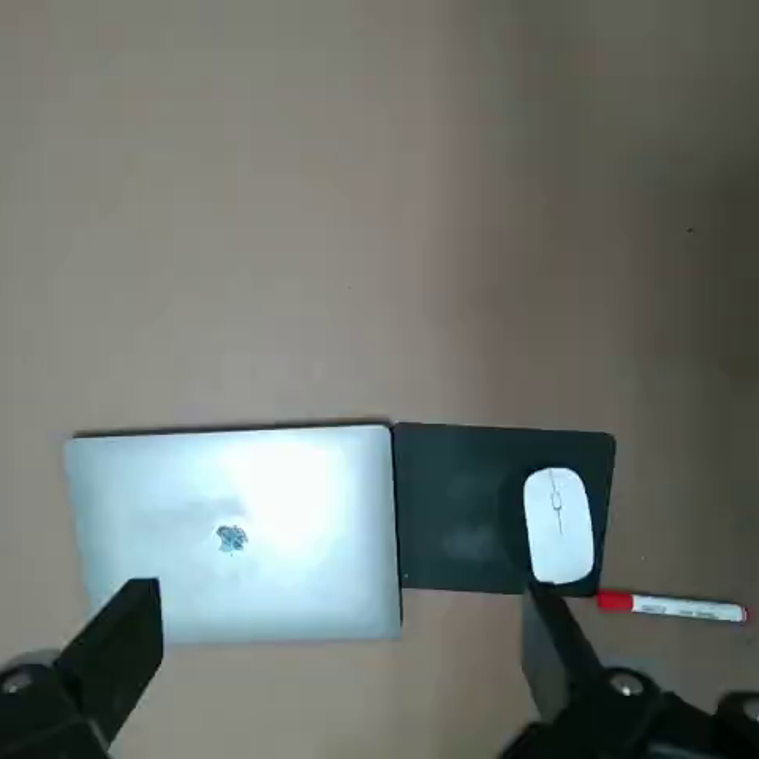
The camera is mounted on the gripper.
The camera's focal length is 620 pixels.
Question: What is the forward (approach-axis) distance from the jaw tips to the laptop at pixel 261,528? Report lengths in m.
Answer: About 0.403 m

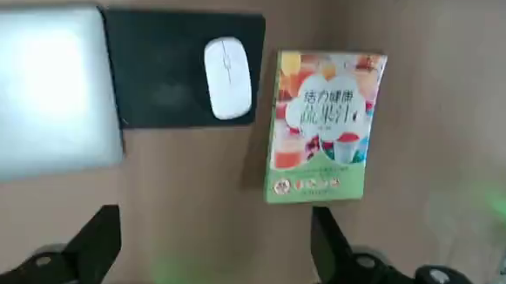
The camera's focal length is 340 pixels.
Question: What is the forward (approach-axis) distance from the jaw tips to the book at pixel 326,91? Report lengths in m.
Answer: About 0.364 m

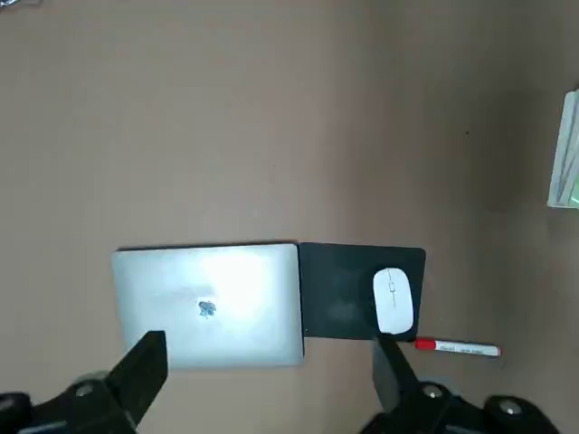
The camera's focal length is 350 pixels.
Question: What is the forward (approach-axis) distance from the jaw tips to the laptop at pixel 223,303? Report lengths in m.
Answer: About 0.406 m

